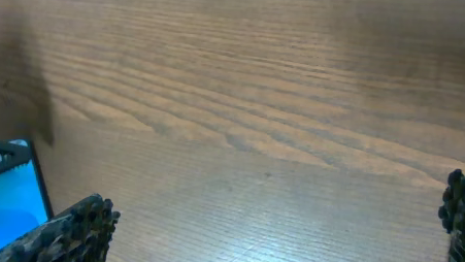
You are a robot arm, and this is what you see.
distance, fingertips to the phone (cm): 34.7
